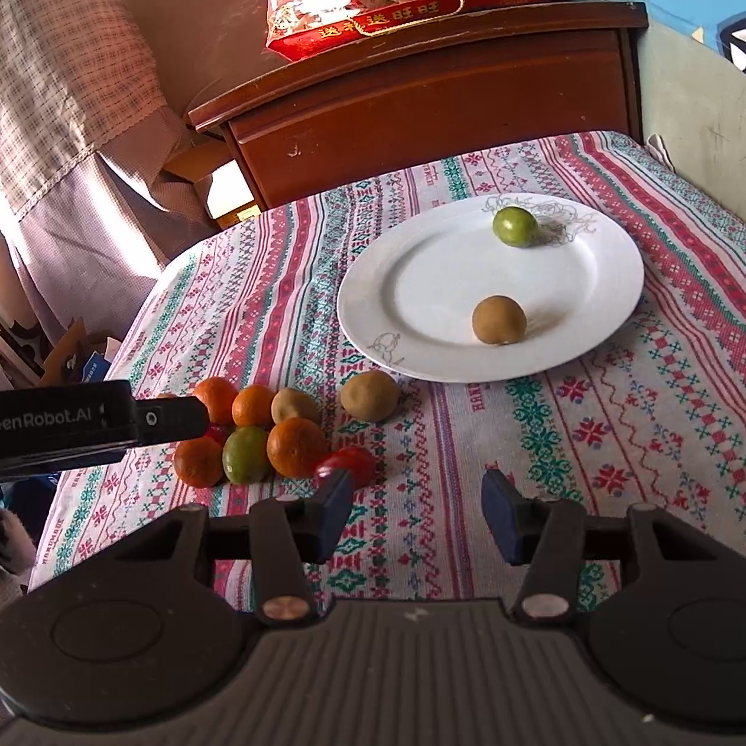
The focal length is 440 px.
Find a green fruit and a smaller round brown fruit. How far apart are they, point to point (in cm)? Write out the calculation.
Green fruit: pixel (245, 459), depth ~ 21.8 cm
Smaller round brown fruit: pixel (498, 317), depth ~ 23.1 cm
Gap across the image ~ 15.4 cm
Depth gap = 23.1 - 21.8 = 1.3 cm
Straight-line distance = sqrt(gap across the image**2 + depth gap**2) = sqrt(15.4**2 + 1.3**2) = 15.5 cm
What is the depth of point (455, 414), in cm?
22.4
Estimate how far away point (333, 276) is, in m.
0.34
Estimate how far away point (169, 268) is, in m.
0.47
